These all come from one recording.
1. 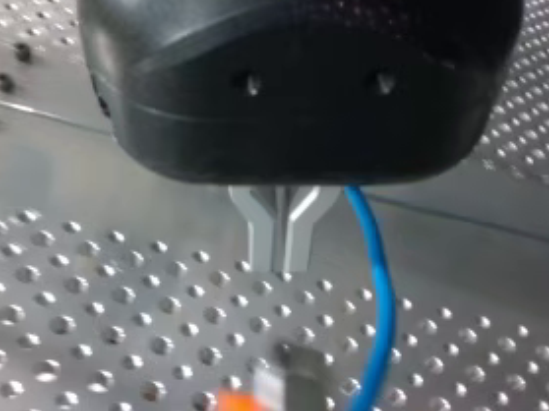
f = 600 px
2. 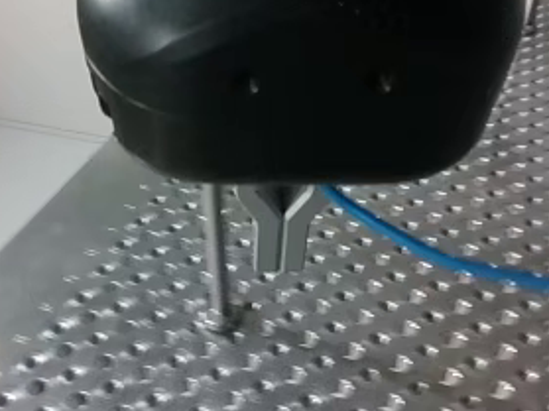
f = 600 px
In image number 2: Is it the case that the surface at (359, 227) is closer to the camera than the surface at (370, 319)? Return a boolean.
false
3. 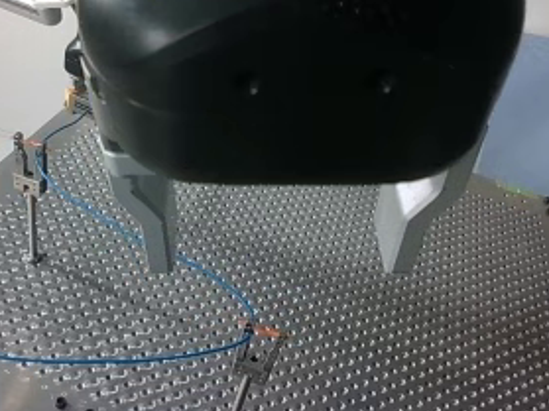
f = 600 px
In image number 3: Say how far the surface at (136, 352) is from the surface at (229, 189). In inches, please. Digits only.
12.6
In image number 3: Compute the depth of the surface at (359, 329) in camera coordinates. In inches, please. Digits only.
28.3
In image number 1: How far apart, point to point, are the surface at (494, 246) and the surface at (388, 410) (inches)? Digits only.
5.1
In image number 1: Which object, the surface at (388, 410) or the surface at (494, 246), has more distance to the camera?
surface at (494, 246)
